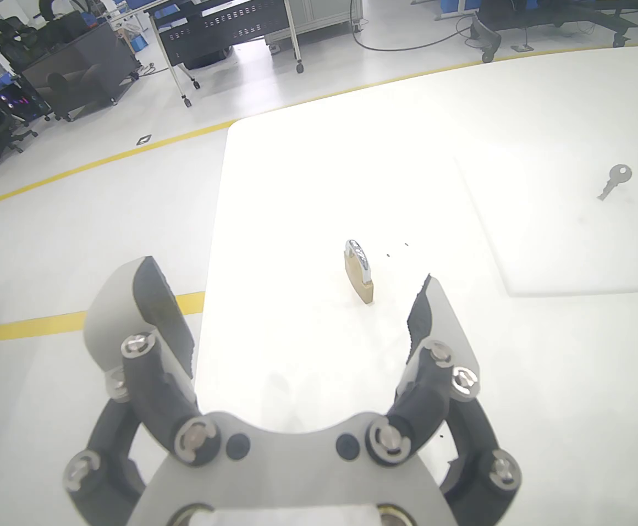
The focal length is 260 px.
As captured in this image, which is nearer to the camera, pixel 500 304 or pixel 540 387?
pixel 540 387

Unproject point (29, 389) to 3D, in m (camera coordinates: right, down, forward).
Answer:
(-1.249, 0.552, 0.949)

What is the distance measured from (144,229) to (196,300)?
0.691m

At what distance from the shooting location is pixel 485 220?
0.283 m

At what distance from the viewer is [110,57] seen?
2.864 m

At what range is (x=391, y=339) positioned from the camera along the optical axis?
9.08 inches

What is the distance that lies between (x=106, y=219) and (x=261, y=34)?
74.95 inches

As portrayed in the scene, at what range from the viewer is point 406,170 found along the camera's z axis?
1.119ft

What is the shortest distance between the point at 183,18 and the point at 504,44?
8.095ft

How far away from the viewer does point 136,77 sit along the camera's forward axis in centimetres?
326.4

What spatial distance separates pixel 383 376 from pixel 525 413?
4.02 inches

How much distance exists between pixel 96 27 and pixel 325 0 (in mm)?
2747

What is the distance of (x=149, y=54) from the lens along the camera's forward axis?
12.791 feet

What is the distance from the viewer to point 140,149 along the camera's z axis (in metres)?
2.015

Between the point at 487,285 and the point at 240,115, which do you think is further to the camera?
the point at 240,115

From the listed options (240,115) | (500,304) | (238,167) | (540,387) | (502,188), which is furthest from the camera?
(240,115)

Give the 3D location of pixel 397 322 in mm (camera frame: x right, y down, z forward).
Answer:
(69, 53, 238)

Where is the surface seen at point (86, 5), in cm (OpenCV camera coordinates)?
(-261.5, -294.5, 247.3)

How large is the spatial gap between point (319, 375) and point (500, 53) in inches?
99.41

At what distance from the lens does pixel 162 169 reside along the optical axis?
1768mm

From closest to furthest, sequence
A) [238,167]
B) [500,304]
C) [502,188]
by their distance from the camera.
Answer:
[500,304] → [502,188] → [238,167]

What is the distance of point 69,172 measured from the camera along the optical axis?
2.088m
